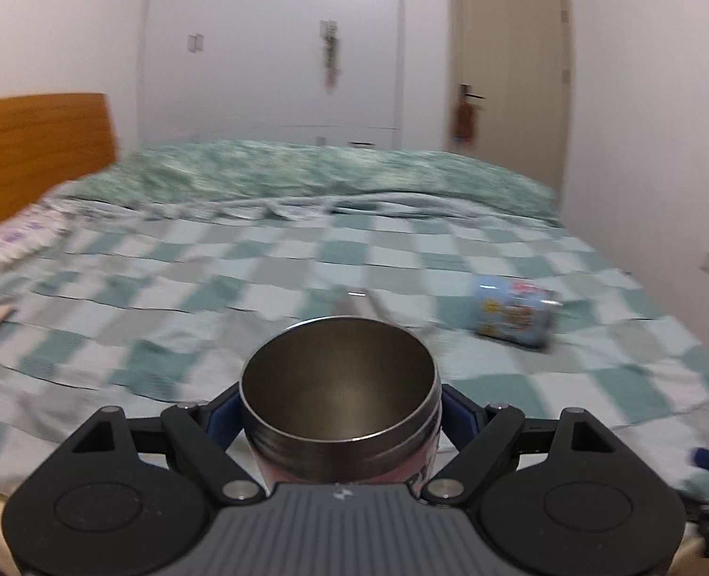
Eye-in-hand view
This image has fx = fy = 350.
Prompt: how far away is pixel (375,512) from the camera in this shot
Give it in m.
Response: 0.053 m.

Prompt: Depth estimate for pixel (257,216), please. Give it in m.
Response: 0.860 m.

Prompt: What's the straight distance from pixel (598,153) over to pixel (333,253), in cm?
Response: 200.4 cm.

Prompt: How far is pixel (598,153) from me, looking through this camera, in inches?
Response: 65.6 in.

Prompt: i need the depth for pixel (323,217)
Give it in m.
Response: 0.871 m.

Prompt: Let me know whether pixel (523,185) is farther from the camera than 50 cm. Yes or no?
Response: Yes.

